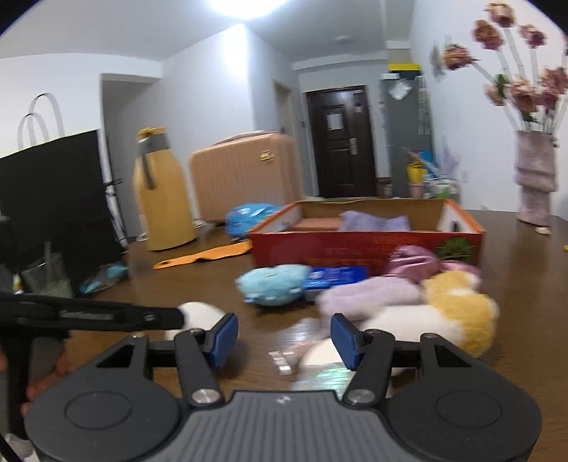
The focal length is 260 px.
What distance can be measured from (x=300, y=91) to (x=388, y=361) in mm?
5190

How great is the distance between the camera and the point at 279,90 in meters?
3.446

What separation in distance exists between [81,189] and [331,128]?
4.702 m

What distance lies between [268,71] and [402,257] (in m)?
3.664

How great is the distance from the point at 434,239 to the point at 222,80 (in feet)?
10.395

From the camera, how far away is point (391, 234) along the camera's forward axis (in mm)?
296

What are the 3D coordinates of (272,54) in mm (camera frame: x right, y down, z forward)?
(-183, -2935, 3023)

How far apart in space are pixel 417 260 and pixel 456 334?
11.9 centimetres

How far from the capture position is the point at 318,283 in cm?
29.8

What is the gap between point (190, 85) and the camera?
2.660 meters

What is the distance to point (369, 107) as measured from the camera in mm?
3972

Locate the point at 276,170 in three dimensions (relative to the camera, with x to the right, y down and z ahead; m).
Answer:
(-0.023, -0.215, 0.636)

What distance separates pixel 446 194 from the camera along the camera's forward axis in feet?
5.659

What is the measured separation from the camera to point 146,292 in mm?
393

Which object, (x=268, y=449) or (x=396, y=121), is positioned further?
(x=396, y=121)

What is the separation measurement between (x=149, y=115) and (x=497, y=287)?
13.334ft

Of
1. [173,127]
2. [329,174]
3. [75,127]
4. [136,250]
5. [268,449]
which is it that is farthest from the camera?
[329,174]

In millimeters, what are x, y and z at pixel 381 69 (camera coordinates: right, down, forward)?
(1685, -3289, 3563)

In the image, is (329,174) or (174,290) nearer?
(174,290)

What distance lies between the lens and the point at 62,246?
0.377 m

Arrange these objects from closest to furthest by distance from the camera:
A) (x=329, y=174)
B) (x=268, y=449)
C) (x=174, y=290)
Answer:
(x=268, y=449) → (x=174, y=290) → (x=329, y=174)

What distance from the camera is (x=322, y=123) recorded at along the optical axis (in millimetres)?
4388

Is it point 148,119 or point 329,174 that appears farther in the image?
point 329,174
